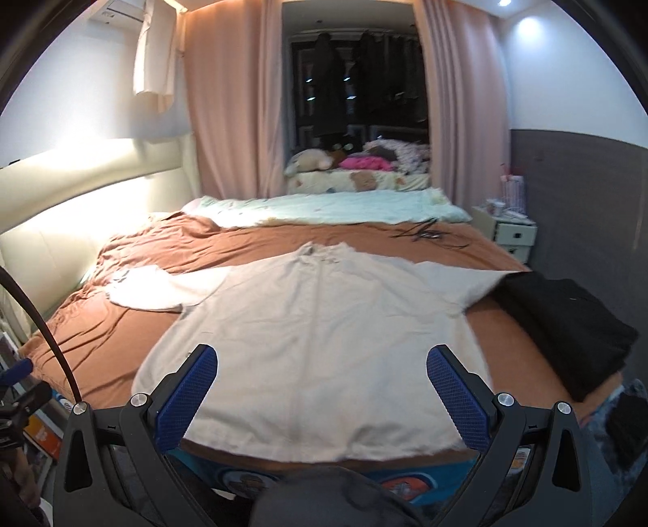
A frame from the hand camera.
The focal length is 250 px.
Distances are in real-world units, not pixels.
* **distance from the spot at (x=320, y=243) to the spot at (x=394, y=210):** 60.3 centimetres
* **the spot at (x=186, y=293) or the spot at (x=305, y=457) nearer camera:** the spot at (x=305, y=457)
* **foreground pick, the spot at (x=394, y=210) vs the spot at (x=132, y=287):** the spot at (x=132, y=287)
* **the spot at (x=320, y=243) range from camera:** 80.4 centimetres
